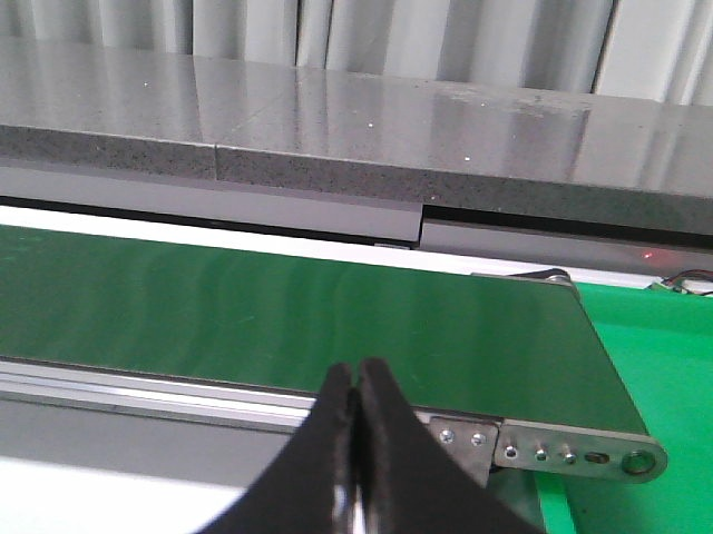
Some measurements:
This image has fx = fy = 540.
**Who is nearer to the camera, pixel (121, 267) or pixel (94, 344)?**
pixel (94, 344)

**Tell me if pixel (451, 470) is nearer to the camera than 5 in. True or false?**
true

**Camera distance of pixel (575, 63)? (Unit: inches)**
40.4

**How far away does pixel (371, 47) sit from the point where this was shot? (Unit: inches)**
42.2

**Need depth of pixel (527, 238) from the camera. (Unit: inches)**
23.8

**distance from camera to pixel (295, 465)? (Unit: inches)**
3.0

